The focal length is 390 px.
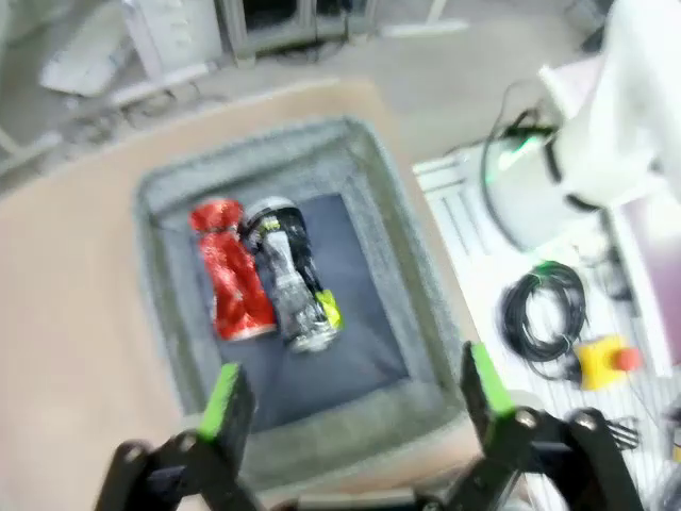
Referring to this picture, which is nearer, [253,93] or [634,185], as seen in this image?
[634,185]

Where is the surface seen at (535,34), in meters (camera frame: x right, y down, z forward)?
(1.090, -1.278, 1.714)

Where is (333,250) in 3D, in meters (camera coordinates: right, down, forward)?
(-0.008, -0.011, 0.375)

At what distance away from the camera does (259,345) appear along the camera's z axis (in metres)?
0.34

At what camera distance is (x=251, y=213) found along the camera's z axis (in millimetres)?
337

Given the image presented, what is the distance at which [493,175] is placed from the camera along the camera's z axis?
55.6 cm

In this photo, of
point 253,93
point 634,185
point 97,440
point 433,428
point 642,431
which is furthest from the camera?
point 253,93

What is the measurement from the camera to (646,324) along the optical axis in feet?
1.68

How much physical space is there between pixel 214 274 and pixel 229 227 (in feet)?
0.14

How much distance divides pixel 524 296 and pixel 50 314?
59.7 centimetres

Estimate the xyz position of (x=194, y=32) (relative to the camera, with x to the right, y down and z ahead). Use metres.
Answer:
(-0.543, -0.841, 1.170)

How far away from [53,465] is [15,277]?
0.710ft

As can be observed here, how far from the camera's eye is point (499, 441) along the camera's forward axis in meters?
0.09

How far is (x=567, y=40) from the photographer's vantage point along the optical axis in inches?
69.15

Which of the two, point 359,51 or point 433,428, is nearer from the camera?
point 433,428

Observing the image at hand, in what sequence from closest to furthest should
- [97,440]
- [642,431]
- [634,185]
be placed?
[97,440], [634,185], [642,431]

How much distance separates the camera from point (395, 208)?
1.089ft

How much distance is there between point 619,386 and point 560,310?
20.8 centimetres

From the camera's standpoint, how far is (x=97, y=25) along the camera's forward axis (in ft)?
4.38

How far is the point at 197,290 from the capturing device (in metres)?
0.35

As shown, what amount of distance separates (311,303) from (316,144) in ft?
0.48

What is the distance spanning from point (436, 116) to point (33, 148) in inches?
67.03

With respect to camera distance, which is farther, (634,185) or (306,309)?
(634,185)
